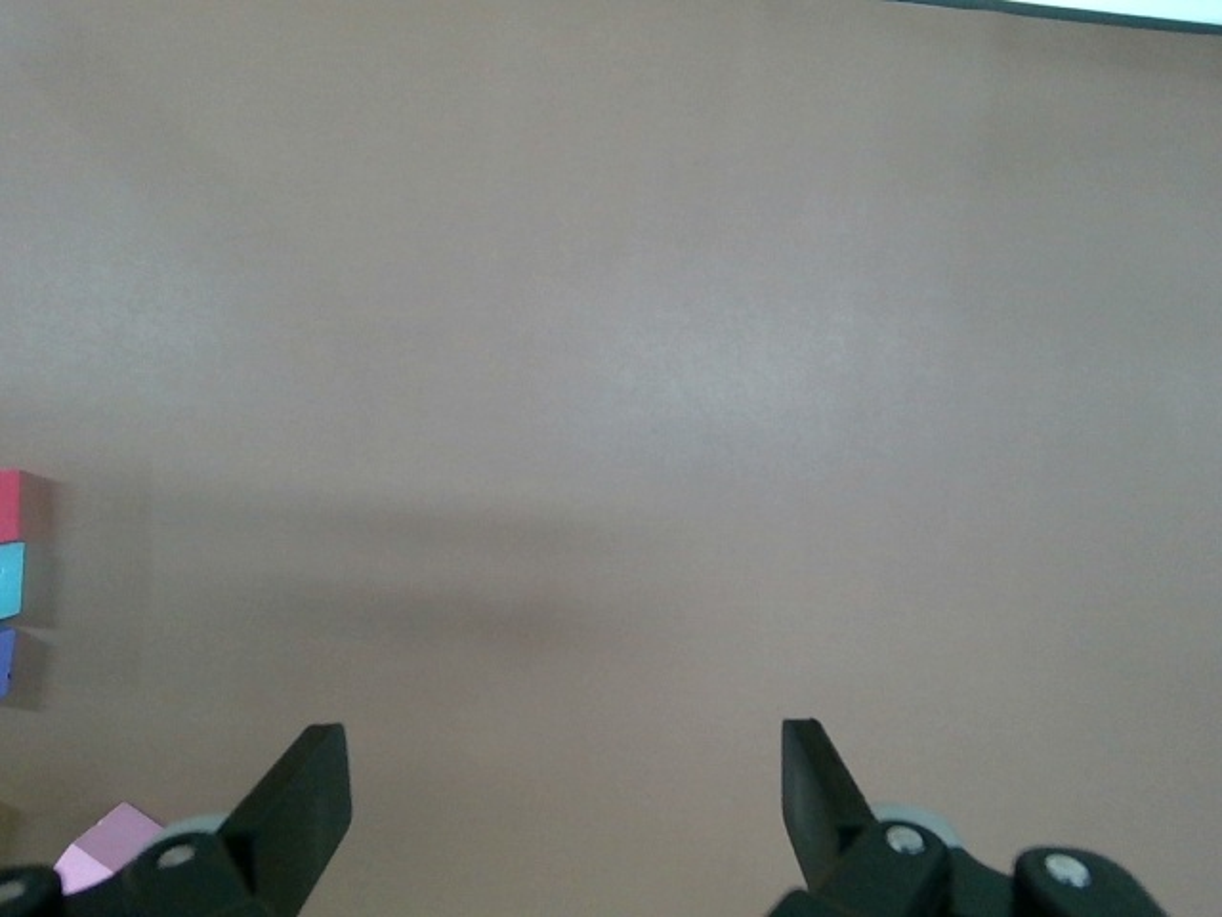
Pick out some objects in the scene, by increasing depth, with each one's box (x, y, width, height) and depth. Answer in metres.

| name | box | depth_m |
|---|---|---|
| light blue block | [0, 543, 25, 76] | 0.608 |
| red block | [0, 470, 52, 74] | 0.618 |

